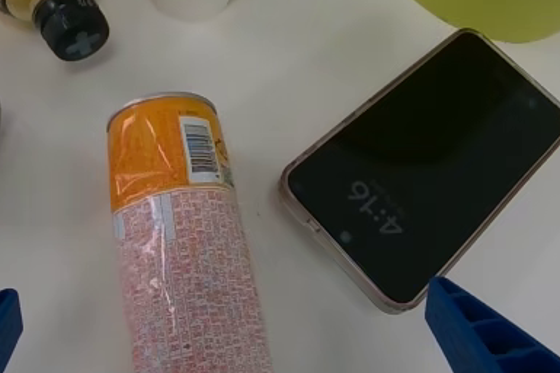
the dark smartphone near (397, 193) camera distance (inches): 10
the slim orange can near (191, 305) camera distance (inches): 8
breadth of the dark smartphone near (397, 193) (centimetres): 8
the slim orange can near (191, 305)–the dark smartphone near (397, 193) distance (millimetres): 111
